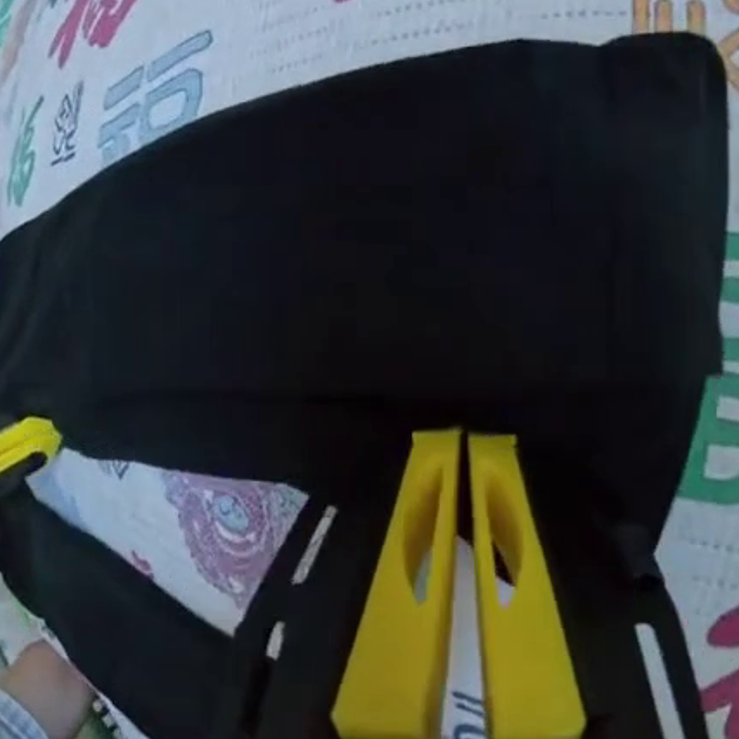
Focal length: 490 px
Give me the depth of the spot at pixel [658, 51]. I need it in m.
The camera is 0.151 m from the spot at pixel [658, 51].

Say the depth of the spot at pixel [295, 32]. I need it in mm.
248 mm, roughly.

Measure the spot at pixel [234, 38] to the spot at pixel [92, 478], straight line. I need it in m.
0.383 m or so.

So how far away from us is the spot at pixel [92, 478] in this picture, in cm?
Depth: 42.9 cm.

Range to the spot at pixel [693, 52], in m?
The spot at pixel [693, 52] sits about 0.143 m away.

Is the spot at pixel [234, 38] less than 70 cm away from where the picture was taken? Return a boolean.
True

